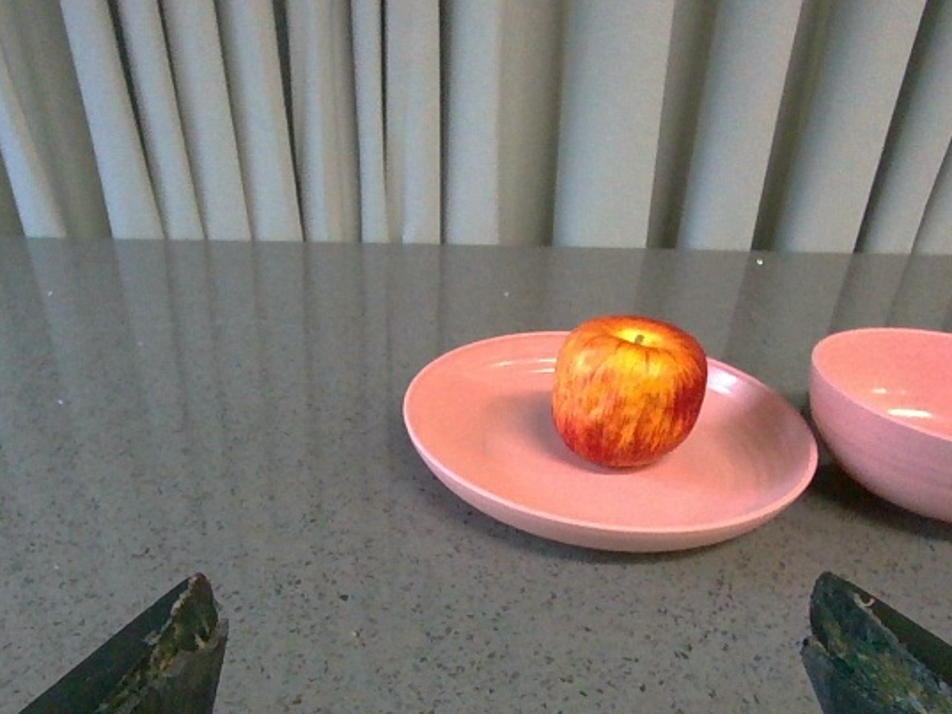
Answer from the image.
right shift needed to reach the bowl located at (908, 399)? yes
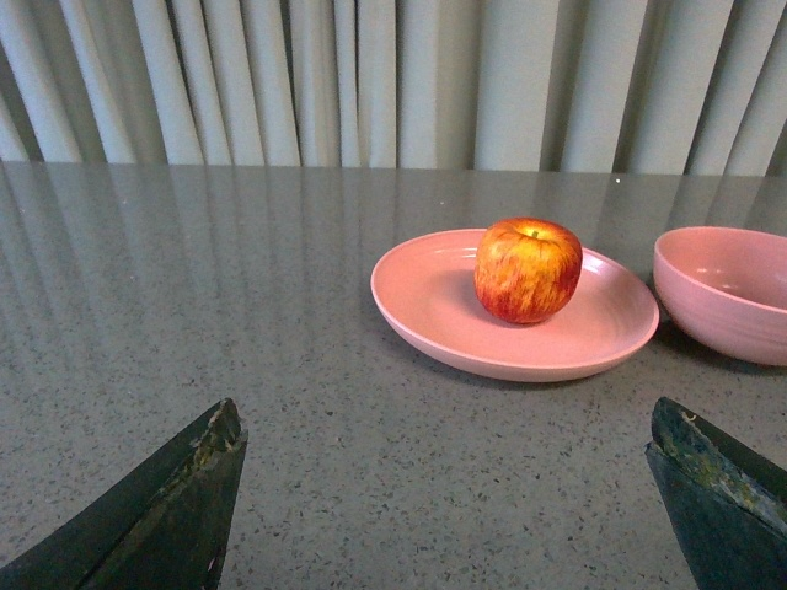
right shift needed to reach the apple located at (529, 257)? yes
